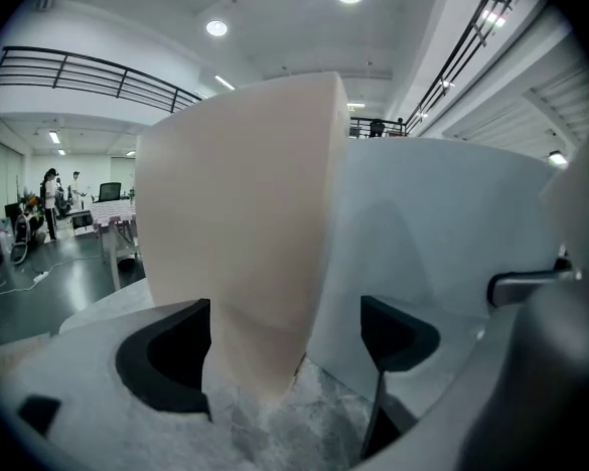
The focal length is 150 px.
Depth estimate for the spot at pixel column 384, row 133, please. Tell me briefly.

The depth is 3.96 m.

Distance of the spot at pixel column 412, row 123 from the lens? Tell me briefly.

Roughly 3.13 m from the viewpoint.

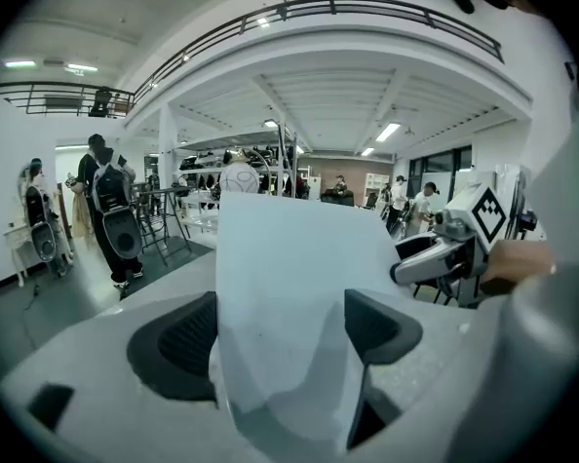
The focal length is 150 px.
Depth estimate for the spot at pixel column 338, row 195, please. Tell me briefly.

The depth is 3.50 m.

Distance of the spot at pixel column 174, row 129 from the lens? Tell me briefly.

Roughly 1.74 m from the viewpoint.

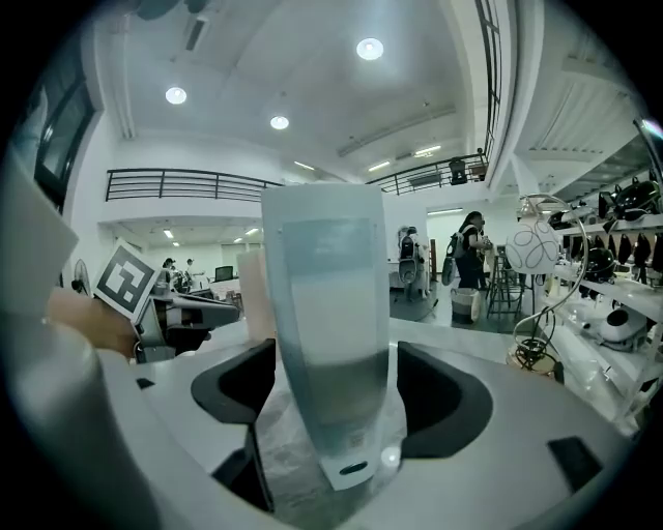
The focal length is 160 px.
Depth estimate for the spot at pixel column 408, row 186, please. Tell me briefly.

The depth is 4.63 m.

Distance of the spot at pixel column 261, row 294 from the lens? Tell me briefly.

Roughly 0.41 m from the viewpoint.

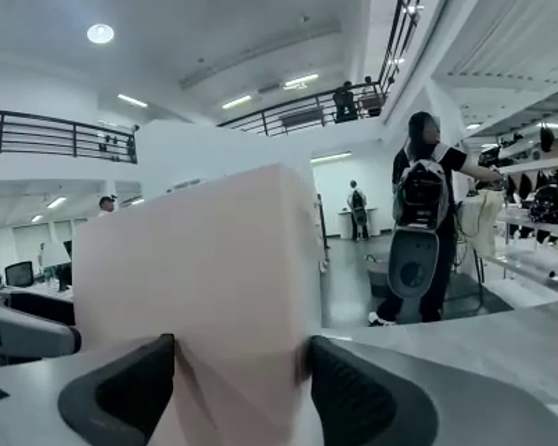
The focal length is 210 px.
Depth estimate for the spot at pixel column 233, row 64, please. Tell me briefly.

The depth is 5.76 m.

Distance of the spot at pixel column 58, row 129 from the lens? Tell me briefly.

Roughly 2.60 m from the viewpoint.

